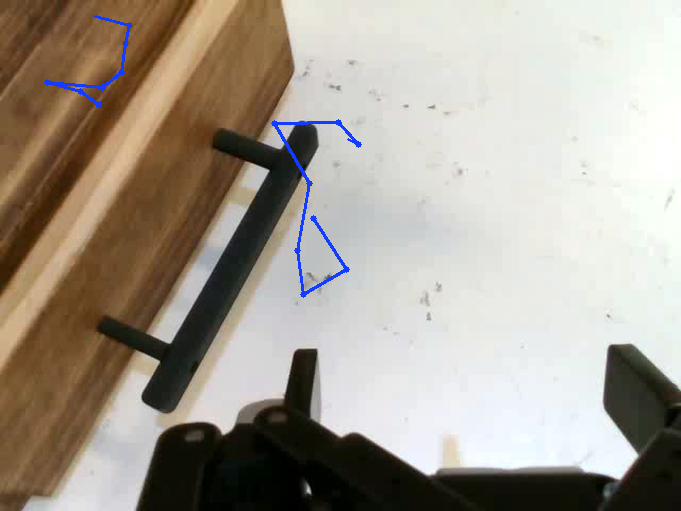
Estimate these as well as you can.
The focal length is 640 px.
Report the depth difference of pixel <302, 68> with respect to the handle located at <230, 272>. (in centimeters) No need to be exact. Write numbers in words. fourteen centimetres
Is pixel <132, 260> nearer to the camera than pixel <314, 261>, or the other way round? pixel <132, 260>
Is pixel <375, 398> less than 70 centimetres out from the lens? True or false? true
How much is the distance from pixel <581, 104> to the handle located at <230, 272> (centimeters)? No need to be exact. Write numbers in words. twenty-seven centimetres
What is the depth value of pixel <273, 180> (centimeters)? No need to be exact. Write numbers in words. thirty-six centimetres
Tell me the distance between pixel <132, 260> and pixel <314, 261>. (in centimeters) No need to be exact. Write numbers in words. twelve centimetres
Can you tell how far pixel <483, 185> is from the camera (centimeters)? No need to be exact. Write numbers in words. forty-three centimetres
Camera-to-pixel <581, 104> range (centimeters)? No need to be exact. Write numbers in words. forty-four centimetres
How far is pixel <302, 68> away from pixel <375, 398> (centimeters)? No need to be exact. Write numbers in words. twenty-five centimetres
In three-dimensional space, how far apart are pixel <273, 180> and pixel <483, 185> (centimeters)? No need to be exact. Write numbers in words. fifteen centimetres
